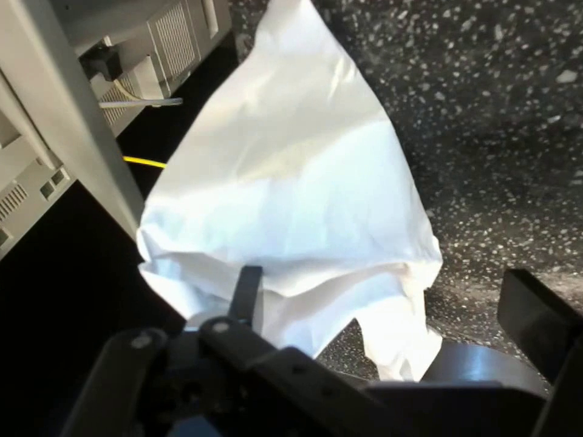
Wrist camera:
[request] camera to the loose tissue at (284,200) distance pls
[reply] approx. 163mm
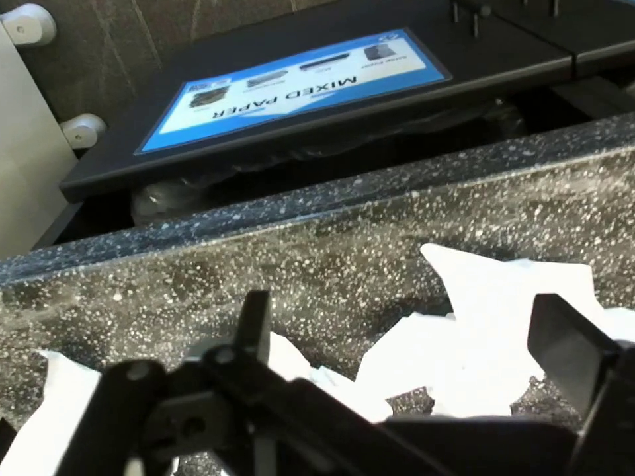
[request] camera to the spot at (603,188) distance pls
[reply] approx. 247mm
